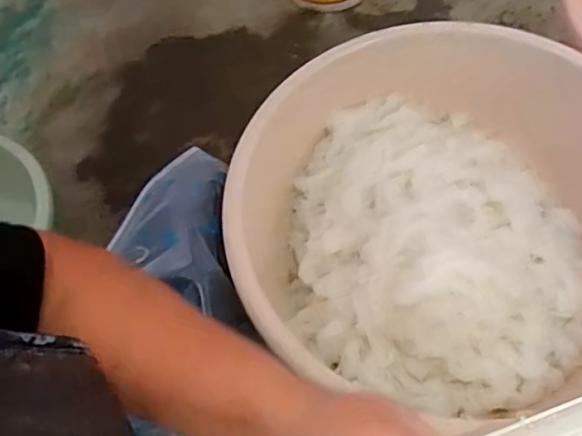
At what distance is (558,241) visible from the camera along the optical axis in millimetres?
583

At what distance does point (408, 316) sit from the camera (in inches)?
20.04

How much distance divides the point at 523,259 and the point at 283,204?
0.29 m

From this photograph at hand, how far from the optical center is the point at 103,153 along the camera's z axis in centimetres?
113.6

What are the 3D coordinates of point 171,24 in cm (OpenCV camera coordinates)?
(-31.2, -51.5, 140.4)

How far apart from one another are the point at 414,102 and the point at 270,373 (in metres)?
0.47

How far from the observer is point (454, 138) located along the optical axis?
665 millimetres

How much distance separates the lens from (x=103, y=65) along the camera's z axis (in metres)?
1.30

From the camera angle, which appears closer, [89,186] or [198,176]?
[198,176]

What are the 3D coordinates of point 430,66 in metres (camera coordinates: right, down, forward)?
(0.181, -0.196, 0.661)

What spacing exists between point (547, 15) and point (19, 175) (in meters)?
1.23

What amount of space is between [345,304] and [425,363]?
9.6 centimetres

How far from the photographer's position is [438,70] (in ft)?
2.18

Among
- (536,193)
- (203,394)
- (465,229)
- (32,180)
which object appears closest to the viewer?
(203,394)

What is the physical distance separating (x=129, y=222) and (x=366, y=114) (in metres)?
0.32

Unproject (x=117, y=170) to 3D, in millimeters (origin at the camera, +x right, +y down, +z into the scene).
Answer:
(-355, -102, 1129)

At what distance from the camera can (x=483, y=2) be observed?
1.26 metres

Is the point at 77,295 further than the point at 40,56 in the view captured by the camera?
No

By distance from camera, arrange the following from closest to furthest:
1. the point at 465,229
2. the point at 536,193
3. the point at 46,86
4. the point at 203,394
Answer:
1. the point at 203,394
2. the point at 465,229
3. the point at 536,193
4. the point at 46,86

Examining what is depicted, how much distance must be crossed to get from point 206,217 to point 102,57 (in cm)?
91.3

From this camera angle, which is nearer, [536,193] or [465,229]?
[465,229]

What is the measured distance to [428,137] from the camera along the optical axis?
0.65 metres

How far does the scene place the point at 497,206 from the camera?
0.60 metres
